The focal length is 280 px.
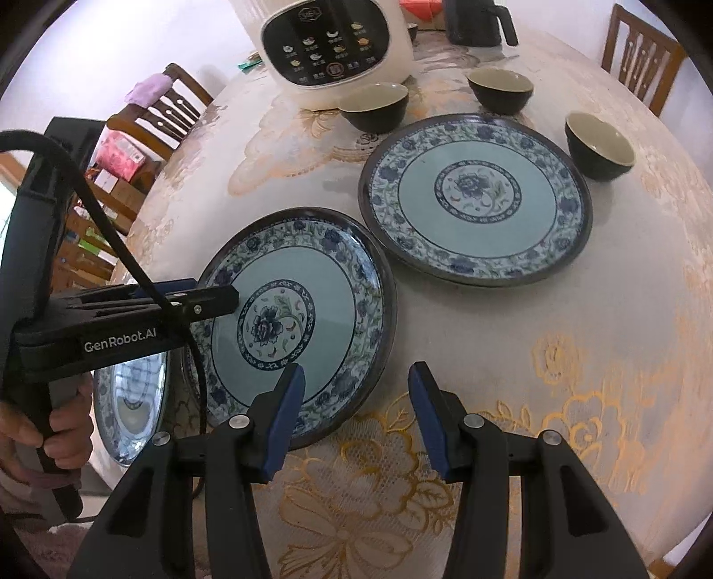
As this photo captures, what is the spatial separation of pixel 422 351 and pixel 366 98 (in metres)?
0.21

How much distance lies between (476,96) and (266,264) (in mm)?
224

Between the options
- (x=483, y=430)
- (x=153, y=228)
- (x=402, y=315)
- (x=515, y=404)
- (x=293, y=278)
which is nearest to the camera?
(x=483, y=430)

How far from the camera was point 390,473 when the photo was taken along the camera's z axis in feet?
0.36

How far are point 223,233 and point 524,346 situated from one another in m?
0.23

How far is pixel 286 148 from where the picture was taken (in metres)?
0.24

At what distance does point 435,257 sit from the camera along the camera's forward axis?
13.7cm

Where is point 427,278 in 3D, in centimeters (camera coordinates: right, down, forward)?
(3.8, -1.1, 14.2)

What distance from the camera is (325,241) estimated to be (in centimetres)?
16.1

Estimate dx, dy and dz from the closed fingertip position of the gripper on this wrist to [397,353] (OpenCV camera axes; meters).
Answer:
(0.019, -0.010, 0.003)

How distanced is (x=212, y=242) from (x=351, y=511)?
22.8 cm

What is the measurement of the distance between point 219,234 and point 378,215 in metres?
0.15

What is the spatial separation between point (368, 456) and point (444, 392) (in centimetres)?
5.5

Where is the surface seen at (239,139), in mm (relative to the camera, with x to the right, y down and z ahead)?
(-152, -209, 291)

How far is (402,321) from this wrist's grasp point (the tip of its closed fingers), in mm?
35

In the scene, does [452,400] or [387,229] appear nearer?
[452,400]

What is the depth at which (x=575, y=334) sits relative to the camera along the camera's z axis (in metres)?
0.10

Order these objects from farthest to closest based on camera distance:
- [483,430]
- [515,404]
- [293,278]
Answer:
1. [293,278]
2. [515,404]
3. [483,430]

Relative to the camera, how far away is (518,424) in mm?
101

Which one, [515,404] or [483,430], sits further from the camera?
[515,404]

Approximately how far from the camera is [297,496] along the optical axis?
0.12 m

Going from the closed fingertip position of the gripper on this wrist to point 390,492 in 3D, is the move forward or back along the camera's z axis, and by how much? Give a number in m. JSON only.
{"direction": "back", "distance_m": 0.023}

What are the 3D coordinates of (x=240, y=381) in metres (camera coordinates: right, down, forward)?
(-0.069, 0.049, 0.148)

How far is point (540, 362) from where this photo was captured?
107mm

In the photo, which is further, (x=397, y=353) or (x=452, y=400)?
(x=397, y=353)

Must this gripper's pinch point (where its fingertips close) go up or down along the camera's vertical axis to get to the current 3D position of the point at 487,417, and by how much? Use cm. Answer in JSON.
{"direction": "down", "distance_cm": 1.8}

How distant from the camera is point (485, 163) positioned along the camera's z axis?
153 millimetres
